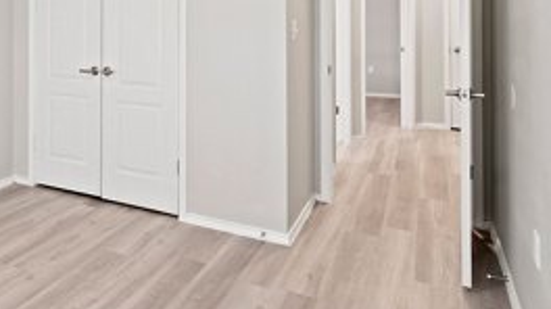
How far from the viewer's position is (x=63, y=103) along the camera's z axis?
3713mm

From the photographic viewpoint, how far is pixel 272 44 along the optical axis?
10.1 feet

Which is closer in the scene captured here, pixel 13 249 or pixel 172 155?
pixel 13 249

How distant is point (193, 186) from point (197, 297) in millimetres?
1023

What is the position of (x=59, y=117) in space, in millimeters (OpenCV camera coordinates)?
(-1710, -283, 3737)

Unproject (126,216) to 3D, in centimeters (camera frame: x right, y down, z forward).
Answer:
(-105, 43, 341)

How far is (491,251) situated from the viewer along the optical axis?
3331 millimetres

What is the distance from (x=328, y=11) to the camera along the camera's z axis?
12.4ft

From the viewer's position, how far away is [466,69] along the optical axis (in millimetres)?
2637

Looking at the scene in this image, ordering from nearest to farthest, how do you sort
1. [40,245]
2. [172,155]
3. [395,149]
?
1. [40,245]
2. [172,155]
3. [395,149]

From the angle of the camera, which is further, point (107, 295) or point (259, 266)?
point (259, 266)

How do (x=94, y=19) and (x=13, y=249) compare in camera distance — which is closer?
(x=13, y=249)

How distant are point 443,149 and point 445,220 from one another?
7.91 ft

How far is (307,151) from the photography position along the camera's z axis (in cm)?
370

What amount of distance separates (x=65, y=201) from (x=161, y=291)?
1517 mm

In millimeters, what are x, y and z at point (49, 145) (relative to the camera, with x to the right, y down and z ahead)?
(-1819, -70, 3791)

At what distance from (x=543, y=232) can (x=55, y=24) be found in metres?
3.32

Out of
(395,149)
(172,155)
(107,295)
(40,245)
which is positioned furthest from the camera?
(395,149)

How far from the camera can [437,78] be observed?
24.7 feet

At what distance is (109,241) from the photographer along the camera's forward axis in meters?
3.01

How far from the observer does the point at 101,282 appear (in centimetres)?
251

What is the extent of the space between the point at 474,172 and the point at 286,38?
61.6 inches

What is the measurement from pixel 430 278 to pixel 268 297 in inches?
34.7
